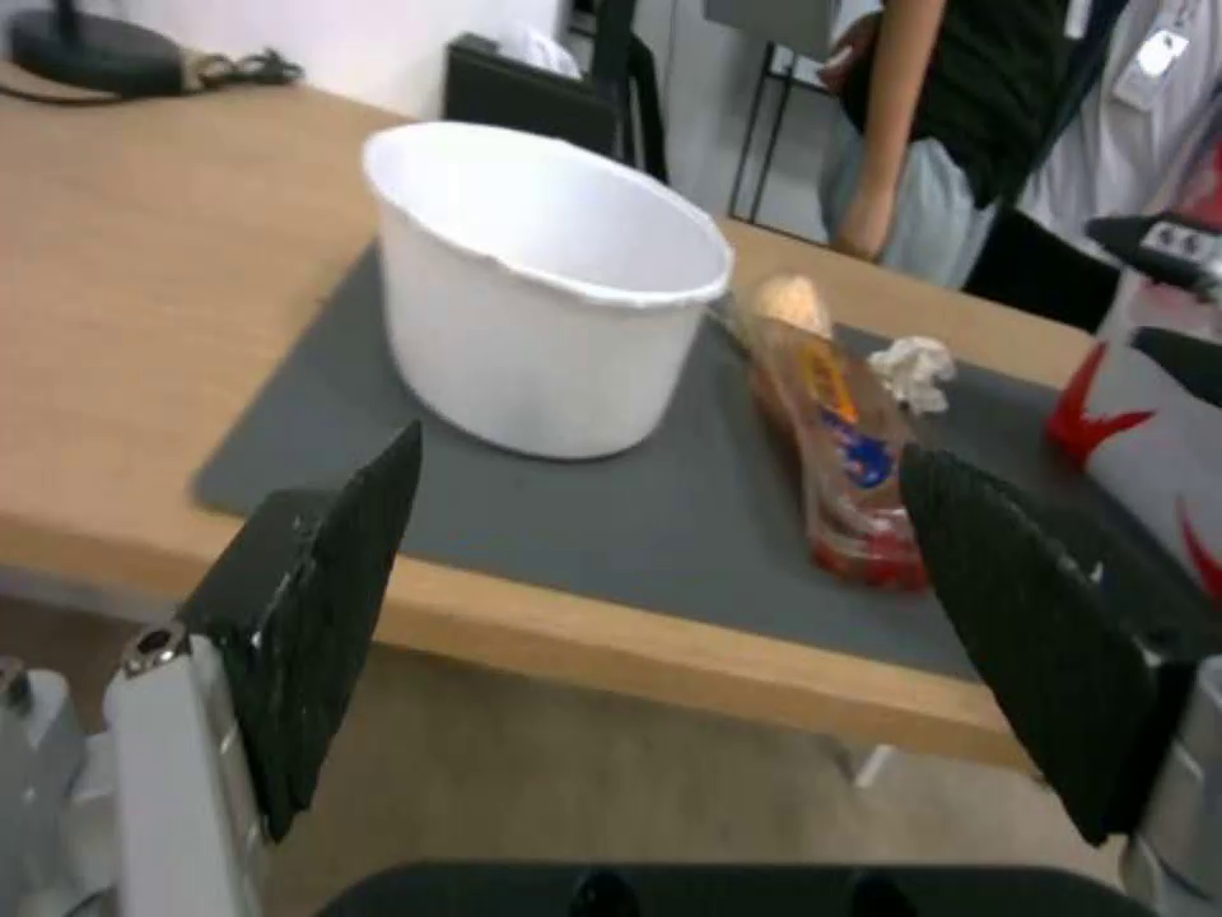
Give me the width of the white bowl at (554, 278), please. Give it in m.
Looks like 0.176 m.
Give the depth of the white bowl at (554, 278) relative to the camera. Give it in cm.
The white bowl at (554, 278) sits about 29.4 cm away.
